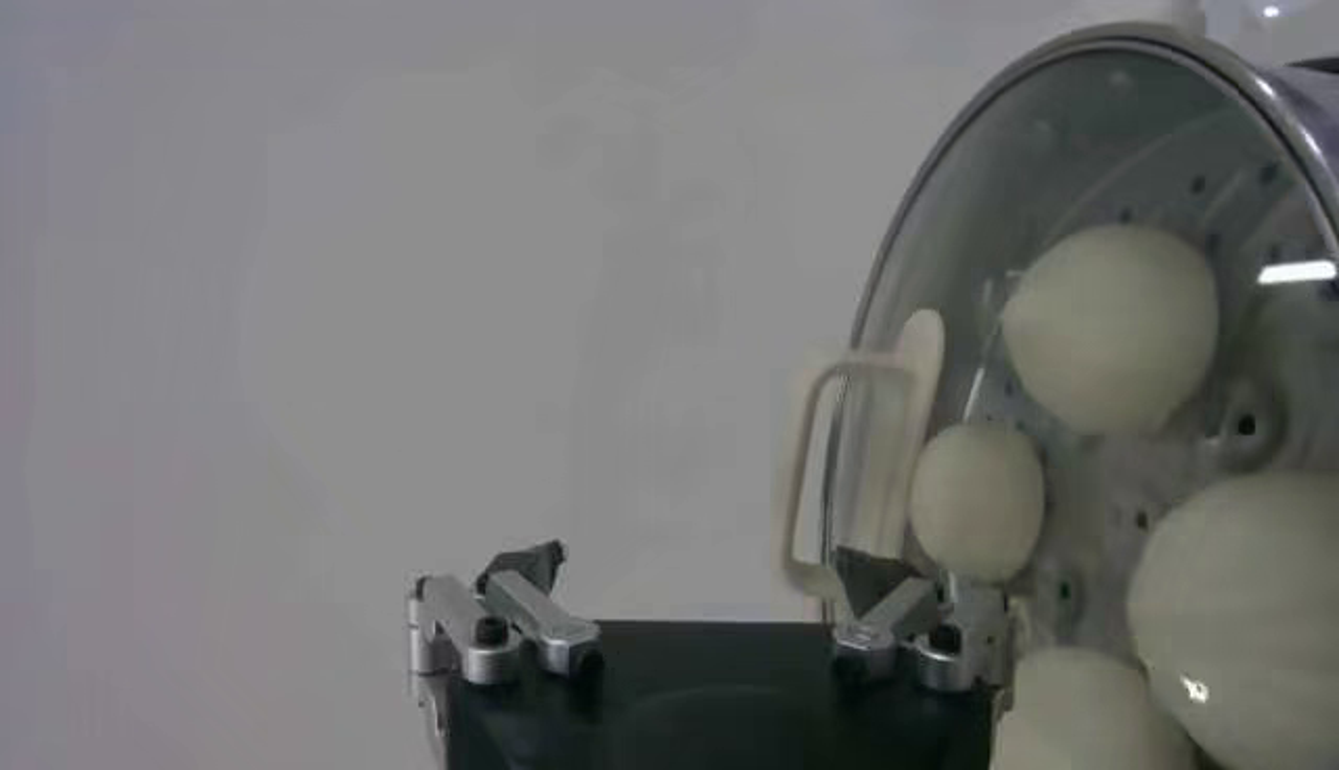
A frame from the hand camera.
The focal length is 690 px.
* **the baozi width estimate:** 2.6 inches
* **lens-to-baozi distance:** 8.8 inches
